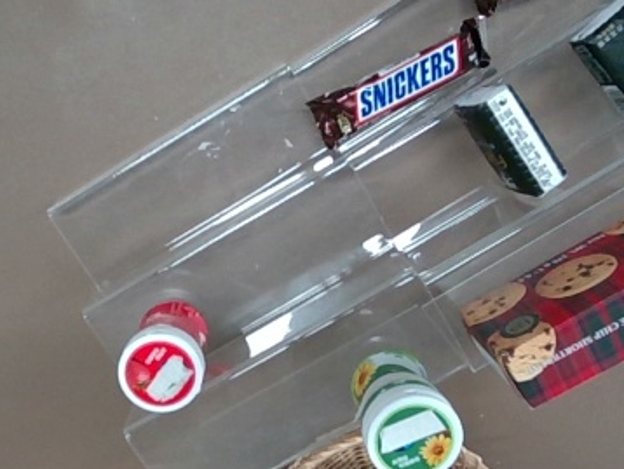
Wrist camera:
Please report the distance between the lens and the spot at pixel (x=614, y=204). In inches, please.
23.2 inches
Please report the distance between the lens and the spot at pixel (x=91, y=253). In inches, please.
22.3 inches
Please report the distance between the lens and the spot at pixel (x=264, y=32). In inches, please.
21.7 inches
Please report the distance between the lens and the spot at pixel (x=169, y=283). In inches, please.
22.2 inches
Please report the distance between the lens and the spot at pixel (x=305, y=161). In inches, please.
22.3 inches
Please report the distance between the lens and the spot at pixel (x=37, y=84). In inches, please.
21.4 inches
